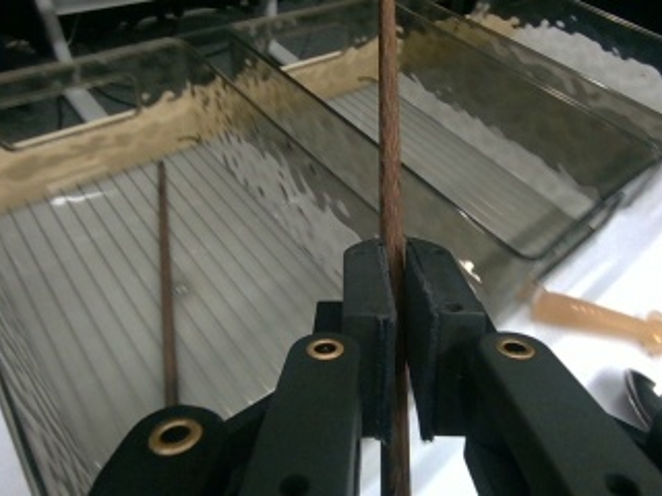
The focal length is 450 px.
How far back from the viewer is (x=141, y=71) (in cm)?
29.3

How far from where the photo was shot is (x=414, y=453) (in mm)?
212

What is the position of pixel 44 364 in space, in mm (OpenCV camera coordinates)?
(-140, 57, 224)

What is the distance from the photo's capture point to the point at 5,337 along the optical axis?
7.12 inches

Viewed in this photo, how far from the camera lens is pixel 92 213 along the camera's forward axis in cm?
28.9

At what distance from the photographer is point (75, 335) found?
0.772 feet

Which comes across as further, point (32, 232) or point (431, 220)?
point (32, 232)

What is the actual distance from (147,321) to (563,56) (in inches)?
18.44

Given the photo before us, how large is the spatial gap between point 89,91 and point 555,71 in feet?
1.062

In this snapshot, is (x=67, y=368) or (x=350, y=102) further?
(x=350, y=102)

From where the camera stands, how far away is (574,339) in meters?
0.262

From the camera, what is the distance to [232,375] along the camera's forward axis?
0.751ft

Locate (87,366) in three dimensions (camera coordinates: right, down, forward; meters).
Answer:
(-0.119, 0.059, 0.225)

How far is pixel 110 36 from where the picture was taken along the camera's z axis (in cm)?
168.1

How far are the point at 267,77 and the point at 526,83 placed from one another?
18.4 cm

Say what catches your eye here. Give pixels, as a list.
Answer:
- brown chopstick [389,187]

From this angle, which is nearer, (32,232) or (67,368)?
(67,368)

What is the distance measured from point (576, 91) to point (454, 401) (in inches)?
12.90
